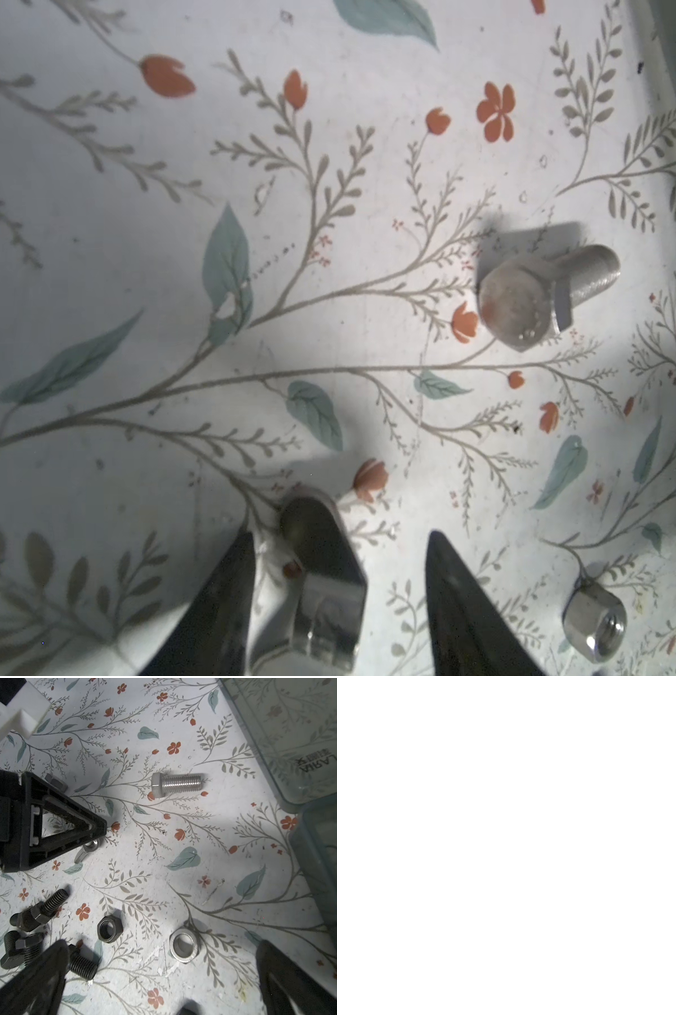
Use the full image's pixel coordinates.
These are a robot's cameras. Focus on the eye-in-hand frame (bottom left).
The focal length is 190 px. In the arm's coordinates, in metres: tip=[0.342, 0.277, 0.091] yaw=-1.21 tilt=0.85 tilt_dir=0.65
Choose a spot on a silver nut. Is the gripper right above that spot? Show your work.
Silver nut: pixel (184, 947)
Where the gripper would land: (185, 935)
Gap right in the image ≈ -0.002 m
Gap up in the image ≈ -0.008 m
Image right, in the arm's axes = (cos(yaw), sin(yaw)) = (cos(-1.21), sin(-1.21)) = (0.353, -0.936)
Image up, in the arm's axes = (-sin(yaw), cos(yaw)) = (0.936, 0.353)
Move = gap right × image right + gap up × image up = -0.002 × (0.353, -0.936) + (-0.008) × (0.936, 0.353) = (-0.008, -0.001) m
New position = tip + move = (0.342, 0.277) + (-0.008, -0.001) = (0.334, 0.276) m
Length of the move = √((-0.008)² + (-0.001)²) = 0.008 m
Lined up (within 0.02 m)? 0.008 < 0.02, so yes
